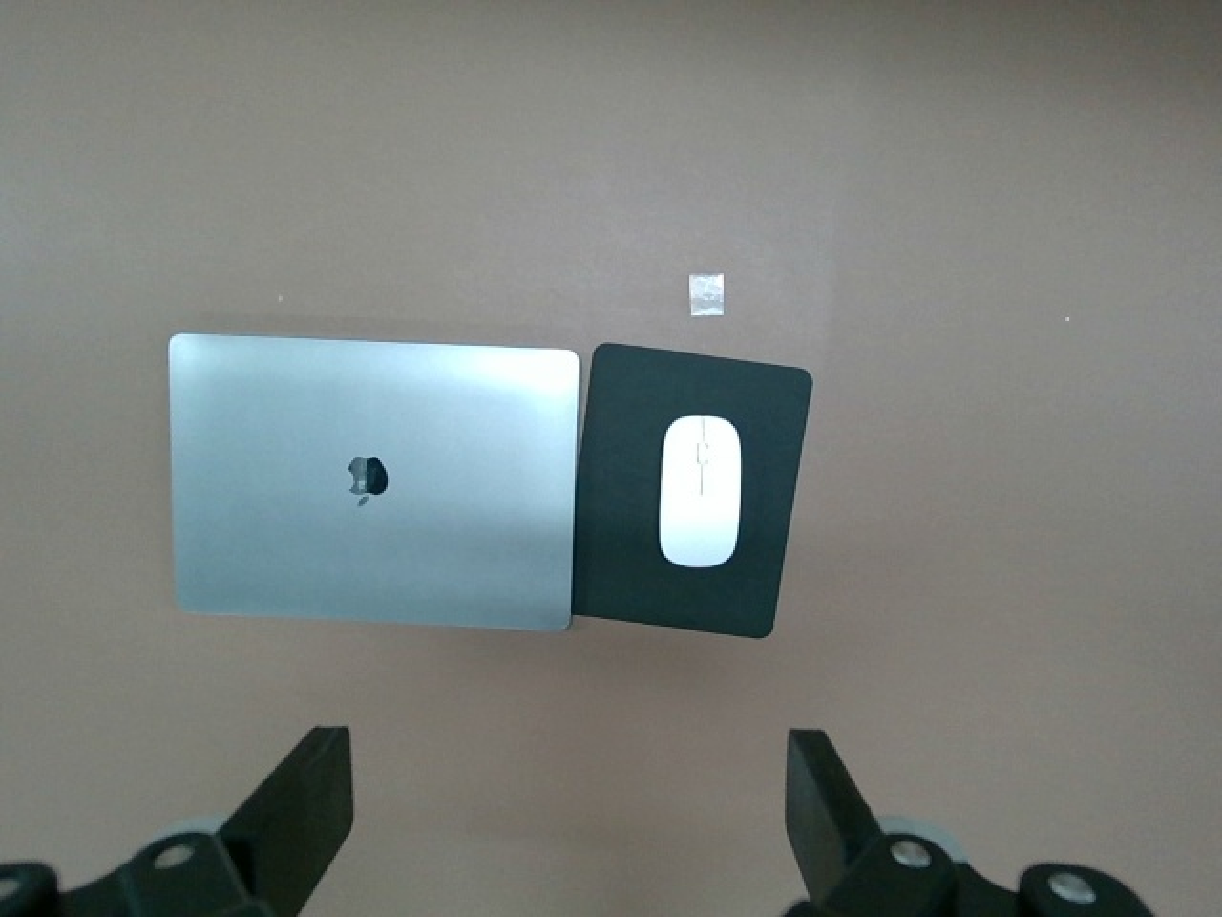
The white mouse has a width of 5.8cm.
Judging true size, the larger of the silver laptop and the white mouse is the silver laptop.
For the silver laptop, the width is 20.9cm.
